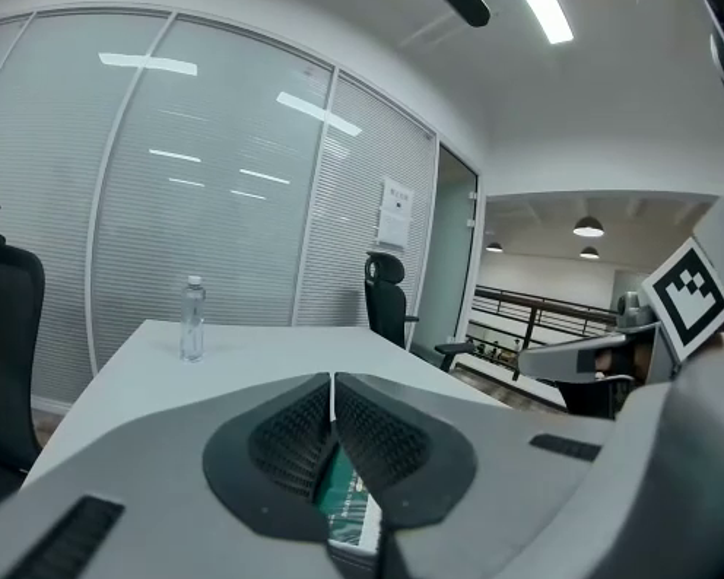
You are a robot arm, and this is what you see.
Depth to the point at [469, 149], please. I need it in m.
~2.079 meters
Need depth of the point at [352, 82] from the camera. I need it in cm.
~116.1 centimeters
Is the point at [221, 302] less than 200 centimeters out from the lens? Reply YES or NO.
YES
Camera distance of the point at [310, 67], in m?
~0.970 meters
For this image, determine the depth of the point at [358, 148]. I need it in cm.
~129.3 centimeters
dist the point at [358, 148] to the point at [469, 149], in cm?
~156.6 centimeters
